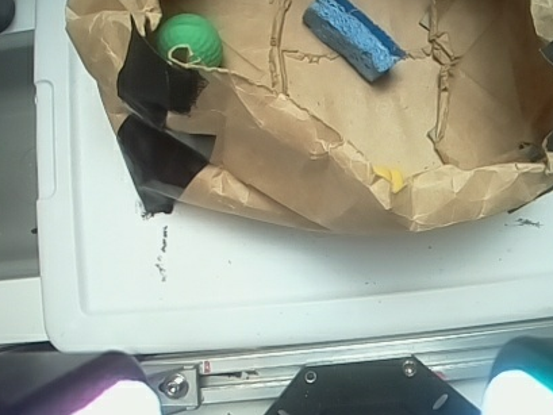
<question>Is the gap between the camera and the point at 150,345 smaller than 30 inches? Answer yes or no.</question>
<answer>yes</answer>
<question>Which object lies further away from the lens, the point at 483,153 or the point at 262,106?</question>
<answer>the point at 483,153</answer>
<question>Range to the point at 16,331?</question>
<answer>12.0 inches</answer>
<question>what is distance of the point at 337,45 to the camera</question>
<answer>11.6 inches</answer>
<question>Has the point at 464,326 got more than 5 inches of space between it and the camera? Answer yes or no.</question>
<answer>yes</answer>
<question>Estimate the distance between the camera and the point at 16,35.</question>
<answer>13.0 inches</answer>
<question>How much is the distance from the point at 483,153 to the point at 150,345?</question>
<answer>9.9 inches</answer>
